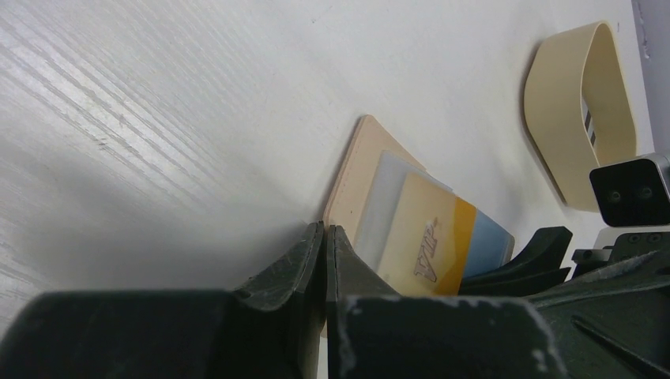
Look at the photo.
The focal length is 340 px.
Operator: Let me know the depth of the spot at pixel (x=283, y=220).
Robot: 14.5 cm
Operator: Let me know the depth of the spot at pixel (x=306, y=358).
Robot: 8.3 cm
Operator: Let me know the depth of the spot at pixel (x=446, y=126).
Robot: 21.3 cm
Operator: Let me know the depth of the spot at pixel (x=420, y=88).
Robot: 19.6 cm
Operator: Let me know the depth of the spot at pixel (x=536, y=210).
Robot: 30.4 cm
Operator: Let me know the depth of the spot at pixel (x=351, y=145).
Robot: 16.5 cm
